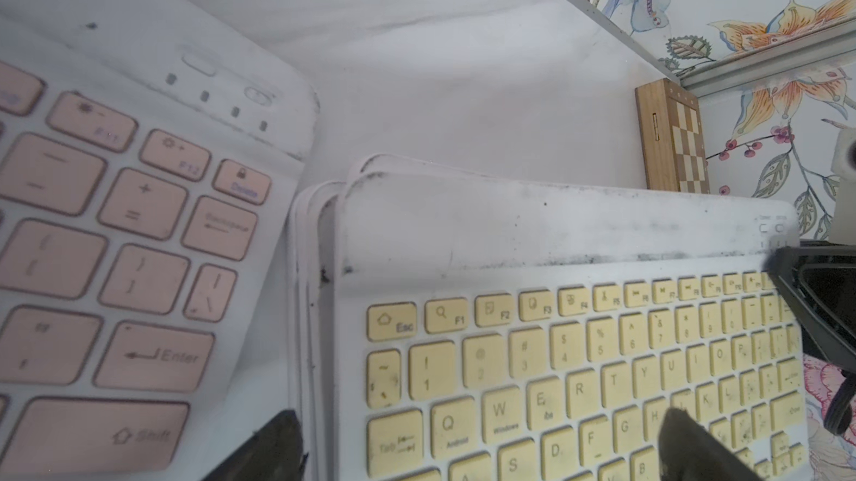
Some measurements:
lateral correction for the chessboard at [680, 144] - Right
the yellow-keyed keypad at [559, 387] distance along gripper axis - 2.9 centimetres
the yellow-keyed keypad at [559, 387] left/right of gripper - Right
the chessboard at [680, 144] distance to camera - 36.7 centimetres
